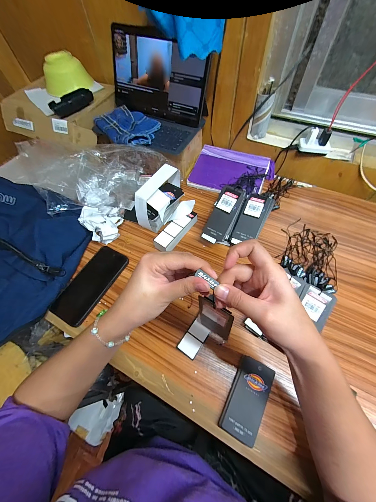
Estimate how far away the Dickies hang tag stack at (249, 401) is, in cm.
32.1
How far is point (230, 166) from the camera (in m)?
0.567
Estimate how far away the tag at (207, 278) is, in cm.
20.6
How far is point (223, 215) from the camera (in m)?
0.441
